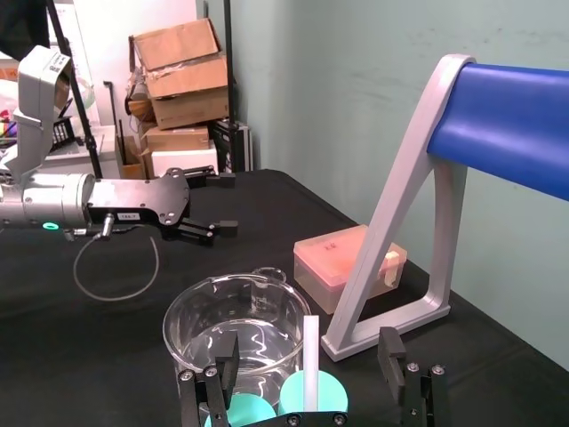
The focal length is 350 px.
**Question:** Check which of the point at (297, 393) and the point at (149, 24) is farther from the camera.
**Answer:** The point at (149, 24)

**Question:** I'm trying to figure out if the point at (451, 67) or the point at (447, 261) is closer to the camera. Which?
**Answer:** The point at (451, 67)

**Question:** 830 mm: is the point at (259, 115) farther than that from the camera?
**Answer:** Yep

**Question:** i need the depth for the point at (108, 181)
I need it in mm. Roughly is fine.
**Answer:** 371 mm

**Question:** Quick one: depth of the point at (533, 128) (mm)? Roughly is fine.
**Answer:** 212 mm

